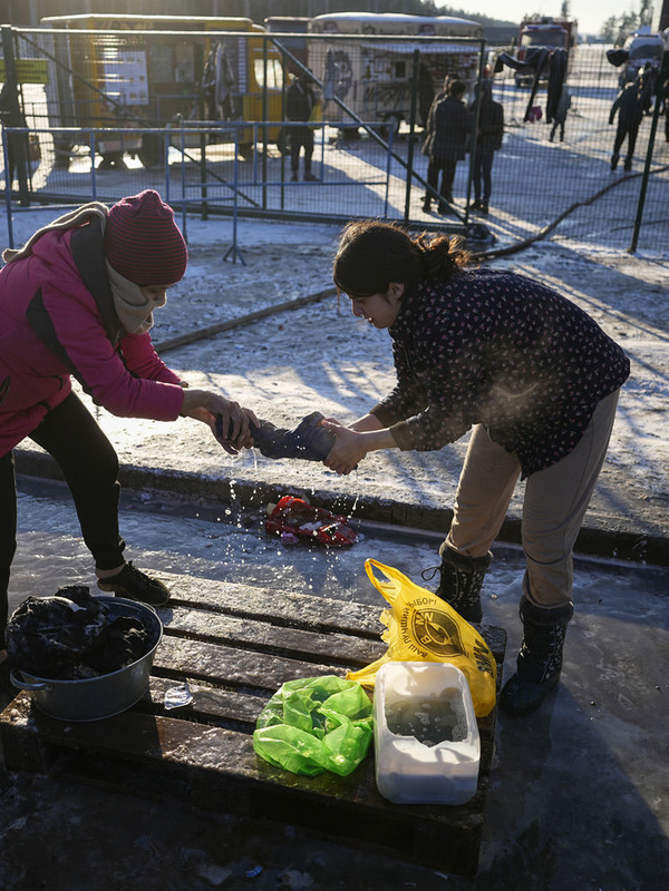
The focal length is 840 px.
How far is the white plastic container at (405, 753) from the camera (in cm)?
232.8
